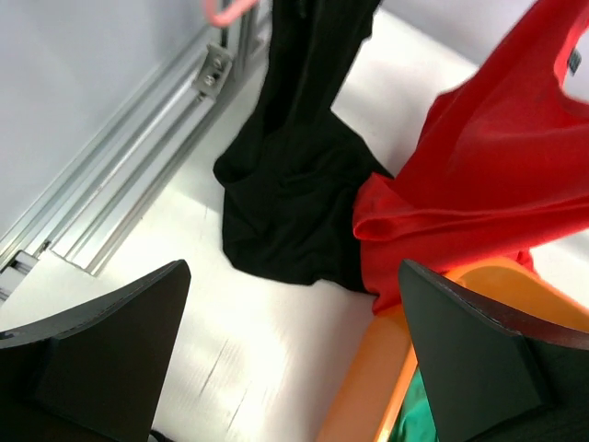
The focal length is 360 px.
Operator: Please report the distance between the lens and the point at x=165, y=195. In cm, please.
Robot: 41.7
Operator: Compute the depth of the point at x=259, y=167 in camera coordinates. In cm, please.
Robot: 33.2
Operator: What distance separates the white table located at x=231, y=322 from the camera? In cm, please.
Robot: 38.7
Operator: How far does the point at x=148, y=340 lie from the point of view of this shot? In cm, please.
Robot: 11.1
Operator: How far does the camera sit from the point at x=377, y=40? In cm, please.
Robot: 59.2
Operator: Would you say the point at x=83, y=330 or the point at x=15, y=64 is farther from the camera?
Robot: point at x=15, y=64
